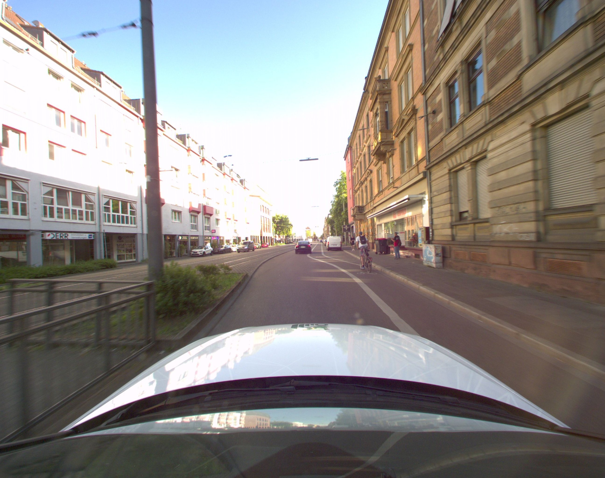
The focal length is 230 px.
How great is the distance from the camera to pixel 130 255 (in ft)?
87.1

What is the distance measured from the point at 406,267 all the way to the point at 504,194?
16.2 feet

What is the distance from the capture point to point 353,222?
35.4 metres

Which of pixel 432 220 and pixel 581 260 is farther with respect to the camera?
pixel 432 220

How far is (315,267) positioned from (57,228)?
1931cm

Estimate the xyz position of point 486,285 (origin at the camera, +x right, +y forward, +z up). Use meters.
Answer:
(5.01, 6.32, -1.31)

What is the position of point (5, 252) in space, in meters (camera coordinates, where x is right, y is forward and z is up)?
(-24.36, 18.34, -1.17)

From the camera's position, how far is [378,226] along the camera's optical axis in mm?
21733

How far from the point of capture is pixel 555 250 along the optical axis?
5.26 meters

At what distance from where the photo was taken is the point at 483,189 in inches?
314

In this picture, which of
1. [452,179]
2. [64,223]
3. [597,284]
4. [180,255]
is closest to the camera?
[597,284]

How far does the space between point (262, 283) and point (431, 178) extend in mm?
9271

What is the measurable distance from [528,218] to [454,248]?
3.47m

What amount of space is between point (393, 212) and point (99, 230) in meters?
24.8

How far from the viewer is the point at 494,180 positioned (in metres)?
7.05

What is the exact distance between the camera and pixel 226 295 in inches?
223

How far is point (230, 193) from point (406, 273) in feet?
149

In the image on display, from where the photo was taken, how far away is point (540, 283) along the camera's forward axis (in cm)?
551

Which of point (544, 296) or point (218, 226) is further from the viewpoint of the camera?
point (218, 226)

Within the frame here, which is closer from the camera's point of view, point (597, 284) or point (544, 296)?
point (597, 284)

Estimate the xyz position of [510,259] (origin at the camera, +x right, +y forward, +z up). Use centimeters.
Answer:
(585, 651, -61)

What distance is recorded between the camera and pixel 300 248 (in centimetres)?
2448

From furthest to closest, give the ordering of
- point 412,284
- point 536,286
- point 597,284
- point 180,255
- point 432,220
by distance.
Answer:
1. point 180,255
2. point 432,220
3. point 412,284
4. point 536,286
5. point 597,284
